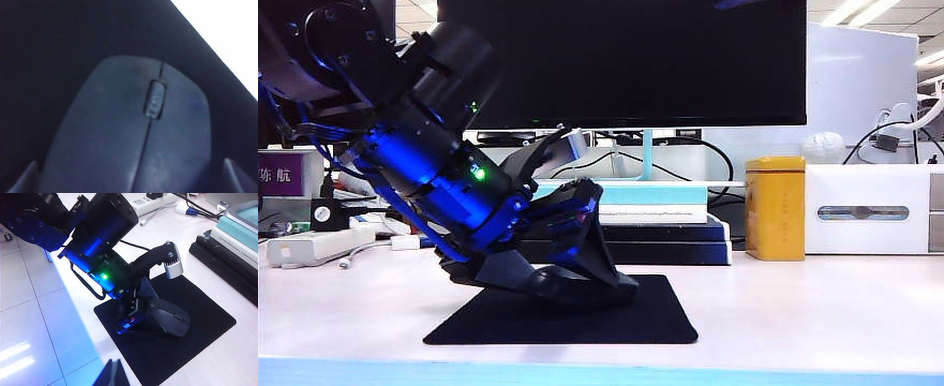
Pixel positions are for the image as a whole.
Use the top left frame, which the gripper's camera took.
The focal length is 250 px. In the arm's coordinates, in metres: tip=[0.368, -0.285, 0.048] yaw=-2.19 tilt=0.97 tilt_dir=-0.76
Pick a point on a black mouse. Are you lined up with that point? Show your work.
Black mouse: pixel (131, 135)
Where the gripper would land, going straight down: (128, 163)
Error right in the image ≈ -0.001 m
Error up in the image ≈ 0.009 m
Image right, in the arm's axes = (cos(yaw), sin(yaw)) = (cos(-2.19), sin(-2.19)) = (-0.580, -0.814)
Image up, in the arm's axes = (-sin(yaw), cos(yaw)) = (0.814, -0.580)
Move = error right × image right + error up × image up = -0.001 × (-0.580, -0.814) + 0.009 × (0.814, -0.580) = (0.008, -0.004) m
Target = tip + move = (0.368, -0.285) + (0.008, -0.004) = (0.376, -0.289) m
Distance to move = √(0.008² + (-0.004)²) = 0.009 m
Lined up (within 0.02 m)? 0.009 < 0.02, so yes
